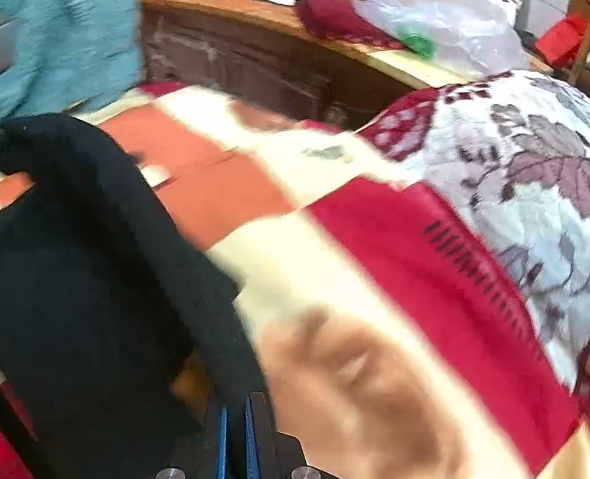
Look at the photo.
Range to point (258, 267)? 0.286 m.
Kindly provide the distance between point (467, 157) and point (258, 267). 0.281 m.
camera distance: point (73, 378) less than point (483, 189)? Yep.
Tell me how far it is between point (182, 63) and point (532, 303). 1.324 m.
What's the straight distance from point (483, 189) over to point (73, 378)? 0.429 m.
Camera distance of point (532, 303)? 0.329 m.
